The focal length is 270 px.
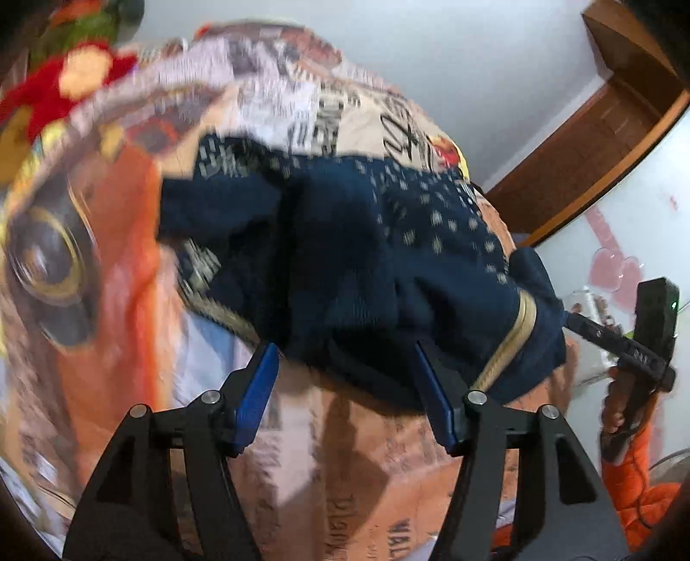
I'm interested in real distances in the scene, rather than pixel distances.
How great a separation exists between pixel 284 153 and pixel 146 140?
0.538 ft

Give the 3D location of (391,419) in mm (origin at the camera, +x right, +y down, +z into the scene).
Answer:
(30, 94, 157)

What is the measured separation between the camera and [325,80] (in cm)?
53.5

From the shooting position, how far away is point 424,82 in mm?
1299

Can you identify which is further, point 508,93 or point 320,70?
point 508,93

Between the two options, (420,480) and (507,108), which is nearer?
(420,480)

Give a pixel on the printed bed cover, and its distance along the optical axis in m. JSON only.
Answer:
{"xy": [371, 453], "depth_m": 0.141}

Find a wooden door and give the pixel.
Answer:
(595, 143)

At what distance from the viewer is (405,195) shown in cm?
23.9

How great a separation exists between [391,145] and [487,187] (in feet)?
7.684

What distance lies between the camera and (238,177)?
25.3 cm

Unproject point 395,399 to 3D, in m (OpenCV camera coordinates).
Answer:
(0.032, 0.078, 0.157)

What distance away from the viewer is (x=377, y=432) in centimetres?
15.1

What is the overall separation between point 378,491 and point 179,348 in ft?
0.599

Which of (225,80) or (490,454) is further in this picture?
(225,80)

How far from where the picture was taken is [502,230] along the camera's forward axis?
0.448 m

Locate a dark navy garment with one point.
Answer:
[367, 242]

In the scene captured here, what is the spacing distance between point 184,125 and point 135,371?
28.6 centimetres

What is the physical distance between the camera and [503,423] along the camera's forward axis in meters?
0.062

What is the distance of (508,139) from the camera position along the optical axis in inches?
67.97
